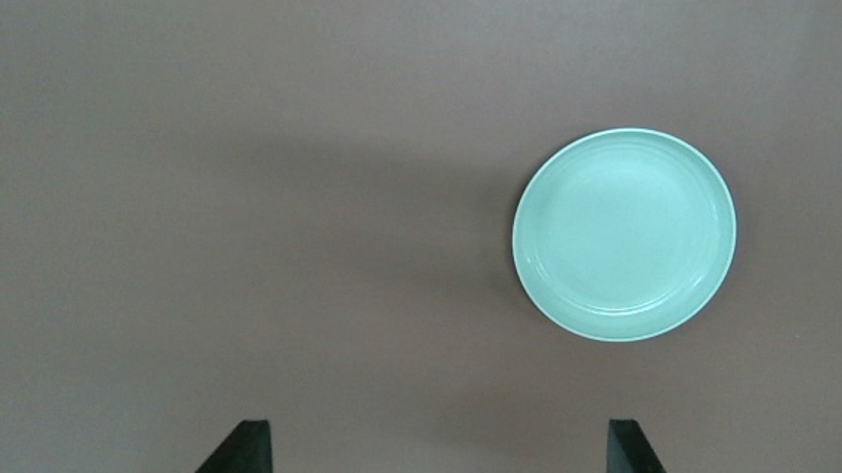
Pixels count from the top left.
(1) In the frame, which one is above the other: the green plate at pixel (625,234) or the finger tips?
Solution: the green plate at pixel (625,234)
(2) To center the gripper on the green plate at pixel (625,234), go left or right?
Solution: right
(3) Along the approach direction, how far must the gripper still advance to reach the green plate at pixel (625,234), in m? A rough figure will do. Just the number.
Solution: 0.37
